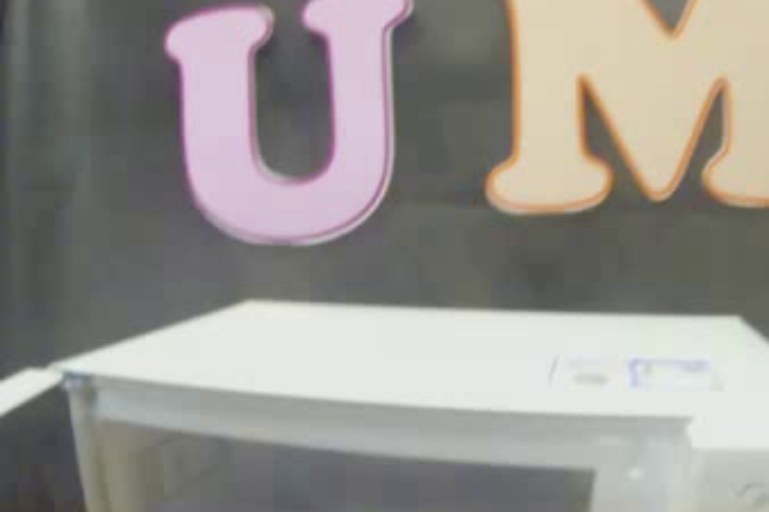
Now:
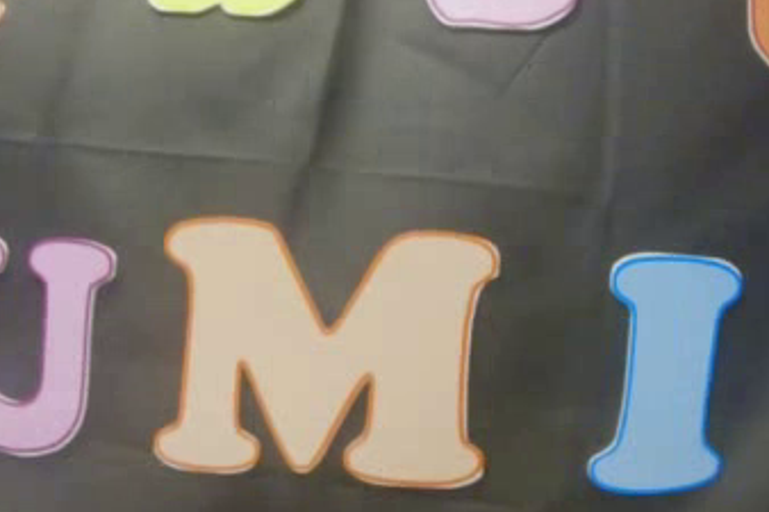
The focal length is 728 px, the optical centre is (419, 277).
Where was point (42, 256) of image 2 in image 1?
[318, 10]
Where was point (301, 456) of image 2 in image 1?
[658, 179]
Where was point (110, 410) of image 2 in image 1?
[424, 163]
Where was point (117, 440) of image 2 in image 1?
[432, 197]
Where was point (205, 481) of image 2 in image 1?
[546, 225]
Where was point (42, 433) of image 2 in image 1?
[339, 207]
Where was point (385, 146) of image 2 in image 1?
out of view
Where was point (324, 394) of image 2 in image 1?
[677, 105]
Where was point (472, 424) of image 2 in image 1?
out of view
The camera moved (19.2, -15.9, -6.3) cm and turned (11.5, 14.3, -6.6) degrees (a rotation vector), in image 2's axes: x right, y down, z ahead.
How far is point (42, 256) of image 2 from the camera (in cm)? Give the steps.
Match in image 1: (318, 10)
Lens distortion: too large to triangulate
Depth by eye ≈ 78.7 cm
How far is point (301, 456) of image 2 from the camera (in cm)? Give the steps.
Match in image 1: (658, 179)
Lens distortion: too large to triangulate
Depth by eye ≈ 76.5 cm
